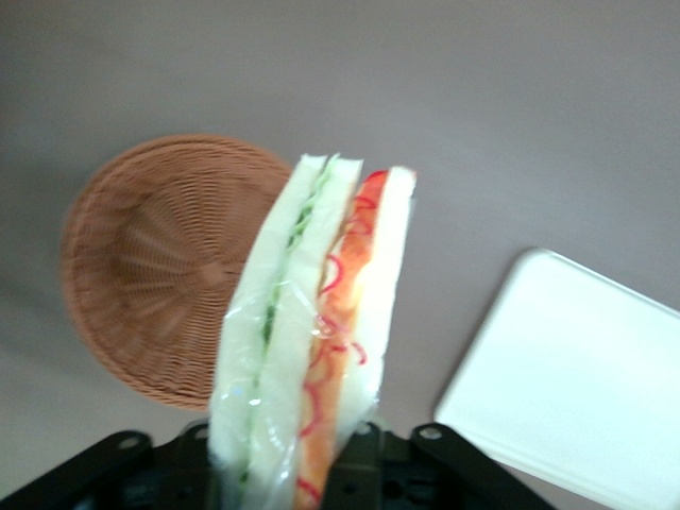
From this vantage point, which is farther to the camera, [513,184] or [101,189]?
[513,184]

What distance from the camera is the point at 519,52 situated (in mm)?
437

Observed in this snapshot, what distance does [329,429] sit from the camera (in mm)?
101

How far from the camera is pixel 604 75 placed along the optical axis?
17.44 inches

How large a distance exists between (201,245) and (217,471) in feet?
1.311

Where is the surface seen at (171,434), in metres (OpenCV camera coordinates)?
(-0.217, 0.220, 0.519)

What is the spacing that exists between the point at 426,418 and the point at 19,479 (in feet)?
1.725

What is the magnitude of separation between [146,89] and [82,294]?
23.0 cm

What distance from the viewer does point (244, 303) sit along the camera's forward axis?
0.117m

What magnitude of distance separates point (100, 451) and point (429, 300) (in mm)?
422

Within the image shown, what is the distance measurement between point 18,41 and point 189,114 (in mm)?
184

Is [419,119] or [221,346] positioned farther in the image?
[419,119]

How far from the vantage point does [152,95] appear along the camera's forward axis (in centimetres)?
43.9

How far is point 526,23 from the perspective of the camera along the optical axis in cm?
43.2

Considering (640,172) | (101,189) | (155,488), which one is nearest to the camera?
(155,488)

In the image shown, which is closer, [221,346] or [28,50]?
[221,346]

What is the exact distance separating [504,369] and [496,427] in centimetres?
8.0

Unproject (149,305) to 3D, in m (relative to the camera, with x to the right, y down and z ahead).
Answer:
(-0.225, 0.052, 0.477)

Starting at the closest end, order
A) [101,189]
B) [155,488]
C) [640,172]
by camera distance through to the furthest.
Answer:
[155,488], [101,189], [640,172]

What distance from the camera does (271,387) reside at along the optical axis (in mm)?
104

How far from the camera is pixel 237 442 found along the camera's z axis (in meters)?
0.099

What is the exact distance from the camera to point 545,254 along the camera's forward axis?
1.561 ft

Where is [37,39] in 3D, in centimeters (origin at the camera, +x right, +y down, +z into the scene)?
(-31.7, -22.9, 42.7)
